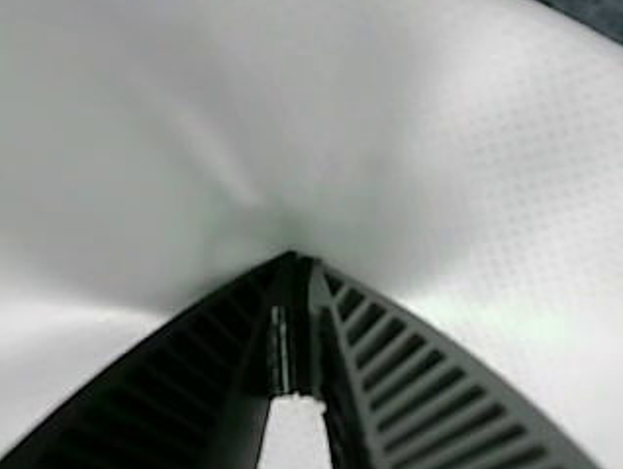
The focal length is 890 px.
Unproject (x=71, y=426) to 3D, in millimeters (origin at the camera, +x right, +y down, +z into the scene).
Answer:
(-24, 19, 93)

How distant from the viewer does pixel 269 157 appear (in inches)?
4.72

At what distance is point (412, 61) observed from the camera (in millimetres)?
109

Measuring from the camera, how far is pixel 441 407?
94 millimetres

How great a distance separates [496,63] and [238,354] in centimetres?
4.8

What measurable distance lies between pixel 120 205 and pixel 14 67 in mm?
23

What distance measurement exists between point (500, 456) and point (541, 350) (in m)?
0.052

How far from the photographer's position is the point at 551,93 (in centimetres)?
11.0

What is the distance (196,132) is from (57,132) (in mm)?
19

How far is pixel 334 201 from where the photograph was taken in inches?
4.80

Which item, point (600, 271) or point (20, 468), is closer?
point (20, 468)

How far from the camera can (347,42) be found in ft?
0.362

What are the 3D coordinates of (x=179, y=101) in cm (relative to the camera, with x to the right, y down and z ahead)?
(-1.8, -1.8, 11.8)

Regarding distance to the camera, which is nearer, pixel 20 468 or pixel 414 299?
pixel 20 468

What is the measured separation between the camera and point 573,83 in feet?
0.361

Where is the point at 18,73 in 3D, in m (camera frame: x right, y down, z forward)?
(-0.039, -0.021, 0.118)

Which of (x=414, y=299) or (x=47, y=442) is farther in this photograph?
(x=414, y=299)

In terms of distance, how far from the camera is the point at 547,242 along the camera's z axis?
4.82 inches

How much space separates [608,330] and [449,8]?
54 mm

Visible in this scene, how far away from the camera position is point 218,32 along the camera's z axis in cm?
11.3

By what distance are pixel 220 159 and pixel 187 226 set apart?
13 millimetres
